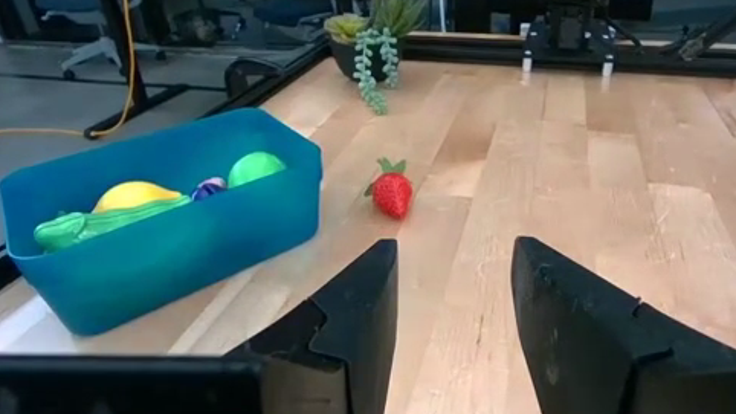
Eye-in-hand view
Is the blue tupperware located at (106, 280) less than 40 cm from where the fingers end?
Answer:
yes
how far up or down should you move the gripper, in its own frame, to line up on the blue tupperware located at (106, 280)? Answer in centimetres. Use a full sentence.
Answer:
The TCP, moving up or down in the gripper frame to center on the blue tupperware located at (106, 280), needs to go 9.4 cm down.
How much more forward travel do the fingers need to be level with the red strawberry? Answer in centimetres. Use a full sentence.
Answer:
For the fingertips to be even with the red strawberry, the arm must advance 25.6 cm.
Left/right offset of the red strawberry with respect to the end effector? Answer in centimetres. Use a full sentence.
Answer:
Laterally, the red strawberry lies away from the gripper tips by 2.1 cm left.
